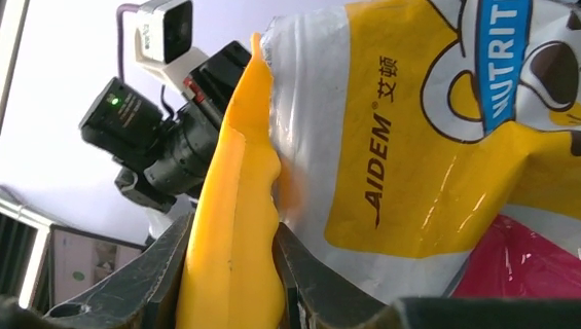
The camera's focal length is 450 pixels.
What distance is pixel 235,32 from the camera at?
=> I'd estimate 84.4 cm.
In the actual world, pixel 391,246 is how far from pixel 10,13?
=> 247.5 cm or so.
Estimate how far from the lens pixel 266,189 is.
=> Maybe 13.4 cm.
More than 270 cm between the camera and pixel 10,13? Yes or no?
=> No.
